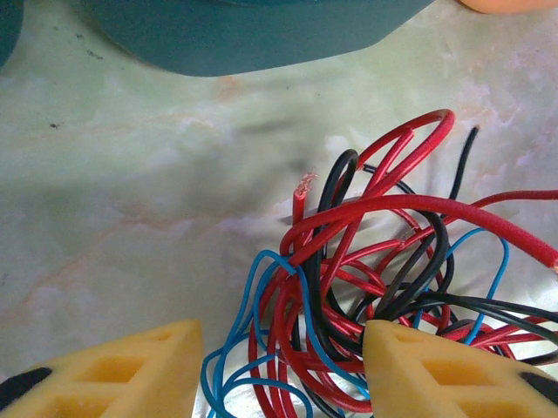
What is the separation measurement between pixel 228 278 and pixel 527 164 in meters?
0.19

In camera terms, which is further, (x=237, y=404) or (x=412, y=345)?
(x=237, y=404)

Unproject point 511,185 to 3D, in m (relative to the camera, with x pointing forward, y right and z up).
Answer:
(0.193, 0.132, 0.013)

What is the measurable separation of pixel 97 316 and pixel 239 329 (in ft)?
0.16

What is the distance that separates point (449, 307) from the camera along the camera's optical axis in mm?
157

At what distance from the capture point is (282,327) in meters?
0.12

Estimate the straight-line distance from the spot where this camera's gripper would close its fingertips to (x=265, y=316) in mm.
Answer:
41

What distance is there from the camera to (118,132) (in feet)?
0.41

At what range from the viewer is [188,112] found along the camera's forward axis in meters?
0.13

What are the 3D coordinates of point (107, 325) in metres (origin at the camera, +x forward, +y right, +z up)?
(0.115, -0.058, -0.039)

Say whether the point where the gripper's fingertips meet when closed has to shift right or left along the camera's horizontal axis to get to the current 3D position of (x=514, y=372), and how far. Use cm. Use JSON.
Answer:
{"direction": "right", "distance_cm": 4.3}

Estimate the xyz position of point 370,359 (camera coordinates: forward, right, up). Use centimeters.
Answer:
(8.7, 2.3, -3.8)

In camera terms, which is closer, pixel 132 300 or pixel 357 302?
pixel 132 300

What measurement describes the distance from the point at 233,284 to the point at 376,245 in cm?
6.6

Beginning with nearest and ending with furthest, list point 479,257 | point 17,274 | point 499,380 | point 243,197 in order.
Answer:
point 499,380 → point 17,274 → point 243,197 → point 479,257

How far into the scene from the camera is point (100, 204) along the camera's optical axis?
119 millimetres

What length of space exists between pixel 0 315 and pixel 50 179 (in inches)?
1.76

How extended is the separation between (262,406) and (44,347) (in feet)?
0.25

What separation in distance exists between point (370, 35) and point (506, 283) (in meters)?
0.15

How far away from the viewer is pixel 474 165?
18.5cm

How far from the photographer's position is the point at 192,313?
125mm

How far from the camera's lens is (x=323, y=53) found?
14.0cm

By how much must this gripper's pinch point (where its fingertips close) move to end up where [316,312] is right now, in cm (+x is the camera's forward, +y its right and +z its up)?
(1.8, 1.1, -0.5)

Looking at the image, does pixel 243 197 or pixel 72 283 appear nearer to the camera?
pixel 72 283

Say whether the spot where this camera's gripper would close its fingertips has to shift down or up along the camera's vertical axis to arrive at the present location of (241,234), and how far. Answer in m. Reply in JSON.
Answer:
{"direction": "up", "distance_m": 0.020}

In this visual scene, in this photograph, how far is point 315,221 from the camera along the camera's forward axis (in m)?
0.11

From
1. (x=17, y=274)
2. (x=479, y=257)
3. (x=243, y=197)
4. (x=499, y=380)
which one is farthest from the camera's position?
(x=479, y=257)
